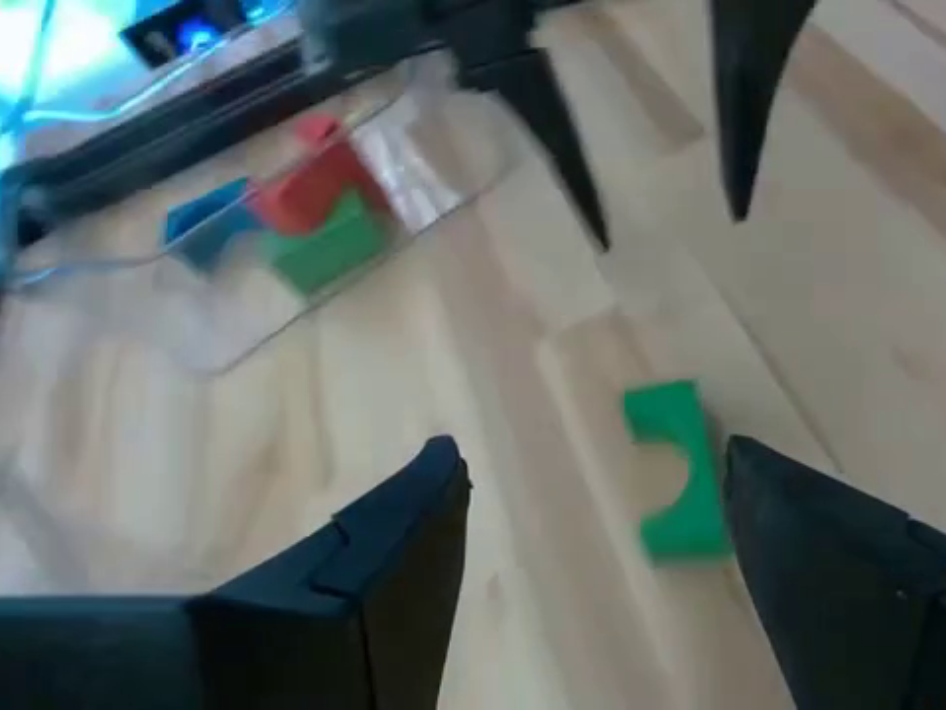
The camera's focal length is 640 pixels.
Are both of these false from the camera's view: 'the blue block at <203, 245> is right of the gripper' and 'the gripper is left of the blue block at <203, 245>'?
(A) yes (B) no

(A)

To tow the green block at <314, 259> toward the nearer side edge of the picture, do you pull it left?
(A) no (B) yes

(B)

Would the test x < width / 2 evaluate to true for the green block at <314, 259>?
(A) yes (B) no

(A)

